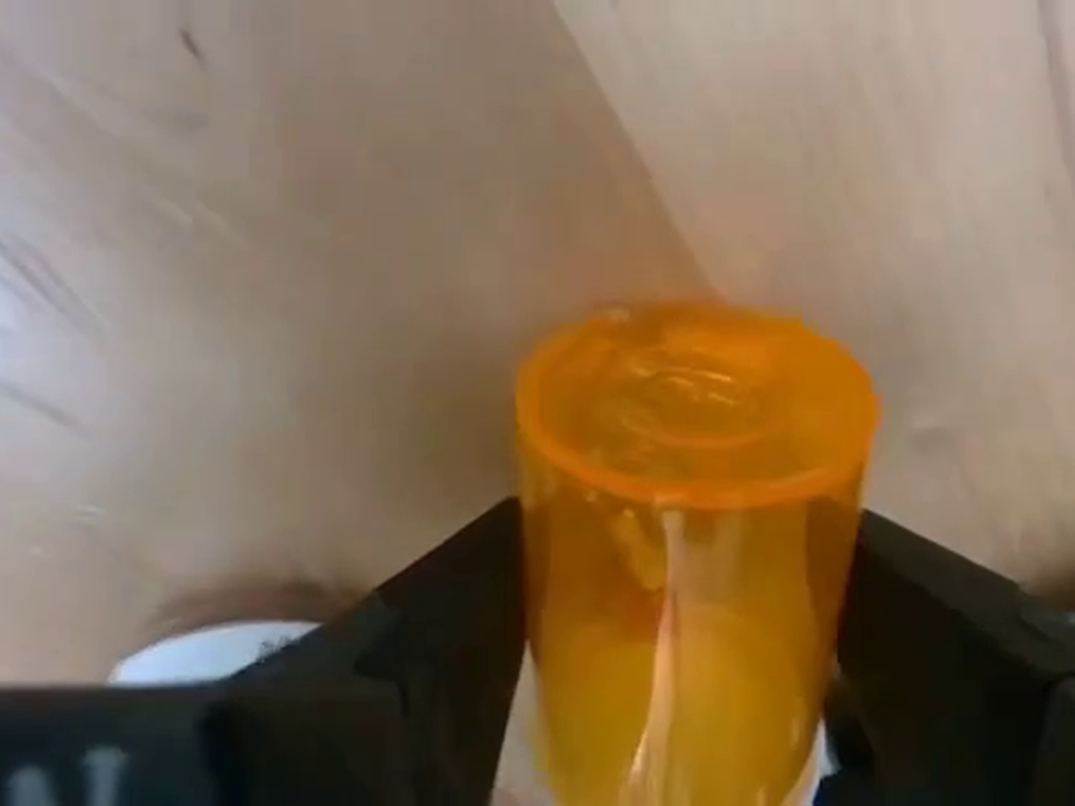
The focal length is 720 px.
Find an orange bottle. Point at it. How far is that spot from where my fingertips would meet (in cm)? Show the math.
Where the fingertips would meet: pixel (688, 528), depth ~ 10.9 cm
Orange bottle: pixel (699, 410), depth ~ 8.7 cm
Forward = object depth - fingertip depth = 8.7 - 10.9 = -2.2 cm
Right of the fingertips ~ -0.1 cm
Down from the fingertips ~ -1.8 cm
Distance = sqrt(forward**2 + right**2 + down**2) = sqrt((-2.2)**2 + (-0.1)**2 + (-1.8)**2) = 2.8 cm
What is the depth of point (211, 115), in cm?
7.5
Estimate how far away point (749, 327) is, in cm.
9.5
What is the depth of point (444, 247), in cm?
8.7
